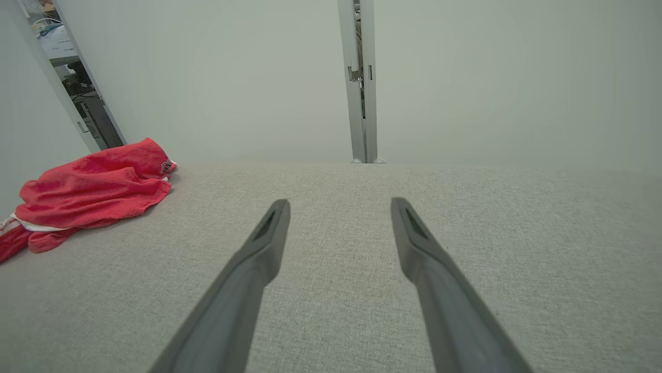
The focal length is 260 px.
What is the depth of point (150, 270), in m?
0.292
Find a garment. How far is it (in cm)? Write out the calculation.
Pixel: (93, 191)
Opposite edges: (68, 163), (93, 228)
Span in pixels = sqrt((93 - 68)^2 + (228 - 163)^2) = 70 px
True span: about 10.2 cm
Depth = focal length * true span / span in pixels = 260 * 10.2 / 70 = 37.9 cm
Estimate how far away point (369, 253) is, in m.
0.269
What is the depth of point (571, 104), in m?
0.565
